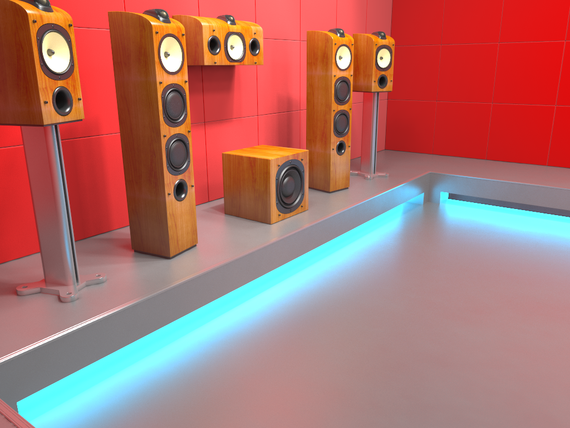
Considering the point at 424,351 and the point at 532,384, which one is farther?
the point at 424,351

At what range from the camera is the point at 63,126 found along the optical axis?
2.29 meters

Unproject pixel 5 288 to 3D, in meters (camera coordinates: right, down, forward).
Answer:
(-1.09, 0.29, 1.93)

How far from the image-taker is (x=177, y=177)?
2.18 metres

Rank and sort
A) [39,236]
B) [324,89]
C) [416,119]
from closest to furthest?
[39,236] < [324,89] < [416,119]

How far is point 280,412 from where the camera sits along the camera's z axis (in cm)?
160

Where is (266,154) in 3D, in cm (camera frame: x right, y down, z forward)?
(-10, -33, 271)

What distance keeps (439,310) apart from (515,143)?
263 centimetres

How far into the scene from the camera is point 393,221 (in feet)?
11.6

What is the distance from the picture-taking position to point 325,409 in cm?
161

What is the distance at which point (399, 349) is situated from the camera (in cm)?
195

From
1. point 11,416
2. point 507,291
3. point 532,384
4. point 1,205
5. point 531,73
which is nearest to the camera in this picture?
point 11,416

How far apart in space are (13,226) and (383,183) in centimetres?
240

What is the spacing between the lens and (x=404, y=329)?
210cm

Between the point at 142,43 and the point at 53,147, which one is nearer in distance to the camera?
the point at 53,147

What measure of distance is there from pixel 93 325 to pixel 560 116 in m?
3.92

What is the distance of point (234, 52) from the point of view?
2.80 meters

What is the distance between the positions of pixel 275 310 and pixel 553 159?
3.09m

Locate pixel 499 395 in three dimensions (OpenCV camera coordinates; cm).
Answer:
(73, 62, 167)

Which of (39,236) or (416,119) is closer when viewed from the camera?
(39,236)

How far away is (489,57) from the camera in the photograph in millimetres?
4250

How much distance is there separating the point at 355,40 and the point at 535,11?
5.20 ft

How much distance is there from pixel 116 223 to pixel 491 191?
2.70 m
